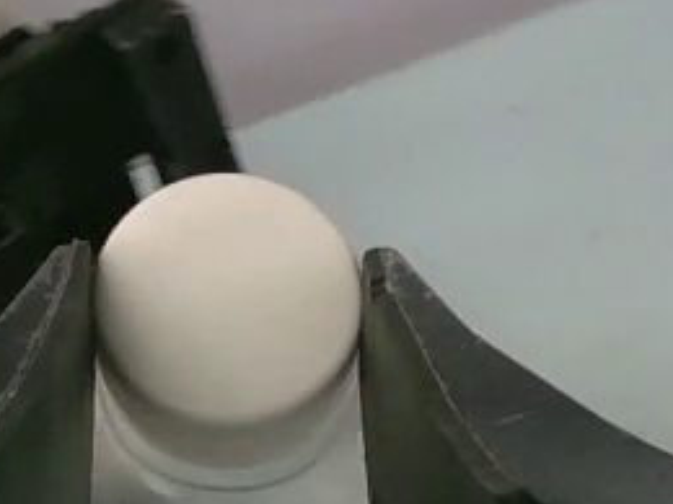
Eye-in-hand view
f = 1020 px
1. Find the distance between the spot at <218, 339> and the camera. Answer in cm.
13.8 cm
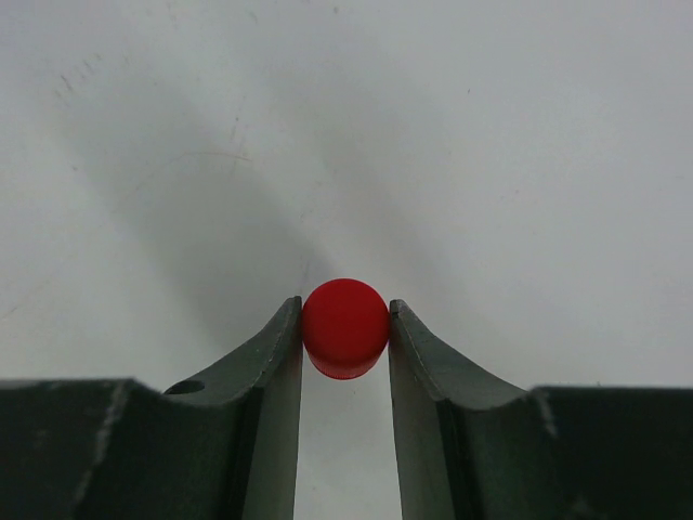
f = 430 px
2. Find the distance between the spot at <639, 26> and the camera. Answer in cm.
21.4 cm
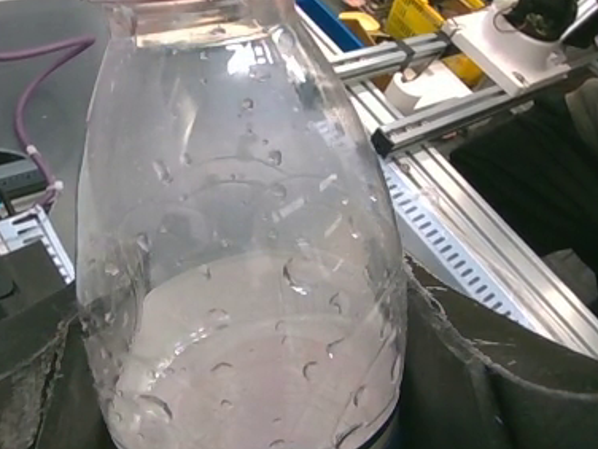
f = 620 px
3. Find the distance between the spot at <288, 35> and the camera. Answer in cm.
9.4 cm
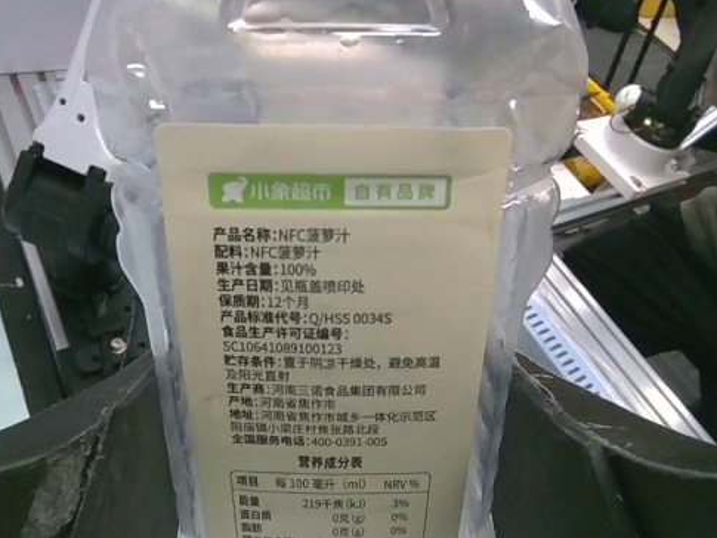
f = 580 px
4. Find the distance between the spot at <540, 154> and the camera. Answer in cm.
8.9 cm
